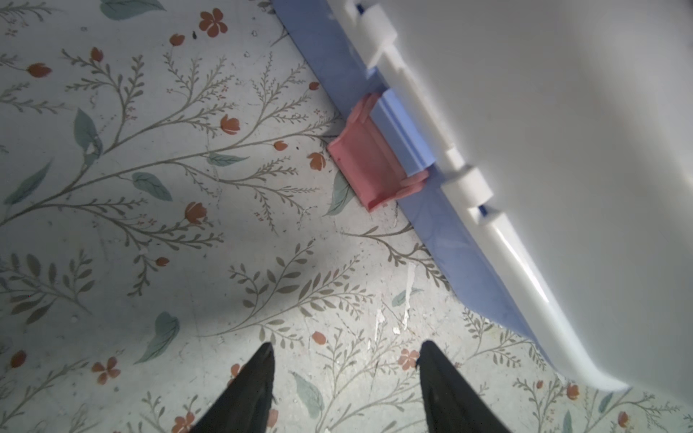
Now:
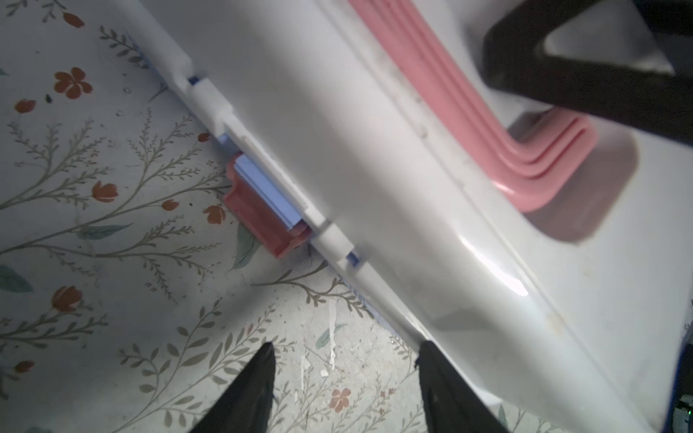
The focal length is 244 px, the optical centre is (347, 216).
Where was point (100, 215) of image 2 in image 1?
[224, 145]
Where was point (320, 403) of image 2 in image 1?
[389, 357]
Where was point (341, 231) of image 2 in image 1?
[483, 177]
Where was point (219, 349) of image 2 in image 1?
[308, 285]
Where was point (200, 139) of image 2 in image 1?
[311, 87]
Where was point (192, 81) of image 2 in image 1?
[359, 8]
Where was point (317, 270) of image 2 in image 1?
[401, 232]
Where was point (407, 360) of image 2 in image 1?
[477, 339]
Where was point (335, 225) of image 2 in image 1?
[477, 170]
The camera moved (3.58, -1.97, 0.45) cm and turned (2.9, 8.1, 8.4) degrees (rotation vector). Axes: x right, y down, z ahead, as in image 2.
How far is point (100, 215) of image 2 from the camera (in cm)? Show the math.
In image 1: (224, 145)
Lens distortion: small
With the camera's turn undone = (224, 145) rotated by (-2.9, -8.1, -8.4) degrees = (170, 175)
Parallax in x = 170 - 100 = 70 px
Pixels from centre = 170 - 347 = -177 px
Depth = (focal length · move right - pixels from centre · move ahead) / parallax = (244 · 3.58 - (-177) · 0.45) / 70 = (873.52 - (-79.65)) / 70 = 953.17 / 70 = 13.6 cm
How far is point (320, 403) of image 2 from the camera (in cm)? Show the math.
In image 1: (389, 357)
Lens distortion: small, but non-square pixels can throw off triangulation
Depth by eye ≈ 15.6 cm
